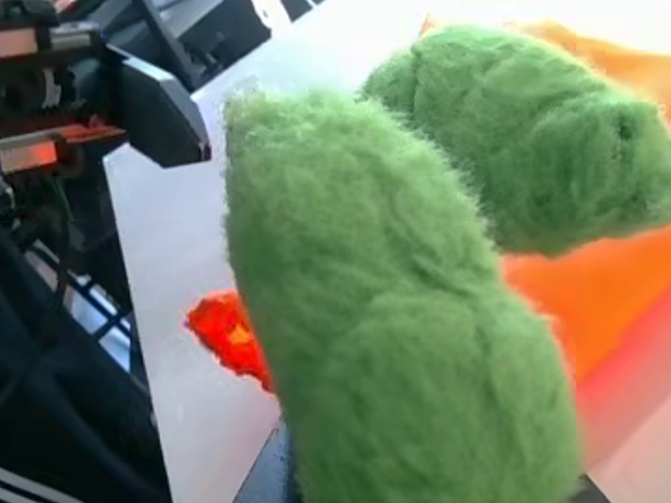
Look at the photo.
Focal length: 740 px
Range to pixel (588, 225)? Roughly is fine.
The camera is separated from pixel (588, 225) by 84mm.
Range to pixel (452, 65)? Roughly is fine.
The camera is separated from pixel (452, 65) by 89mm.
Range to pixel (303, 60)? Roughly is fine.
The camera is separated from pixel (303, 60) by 599mm.
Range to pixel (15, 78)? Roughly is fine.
The camera is separated from pixel (15, 78) by 227mm.
